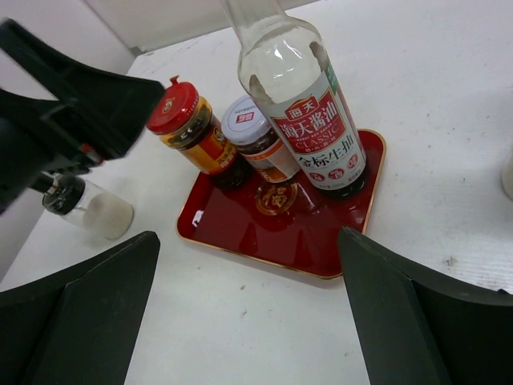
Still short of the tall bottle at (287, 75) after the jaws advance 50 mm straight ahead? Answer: Yep
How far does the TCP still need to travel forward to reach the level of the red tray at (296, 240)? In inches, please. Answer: 3.9 in
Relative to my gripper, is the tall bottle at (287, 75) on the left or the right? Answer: Right
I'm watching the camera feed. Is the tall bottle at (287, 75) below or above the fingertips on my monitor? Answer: Above
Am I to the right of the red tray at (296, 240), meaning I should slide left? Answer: Nope
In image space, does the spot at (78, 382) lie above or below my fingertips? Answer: Below
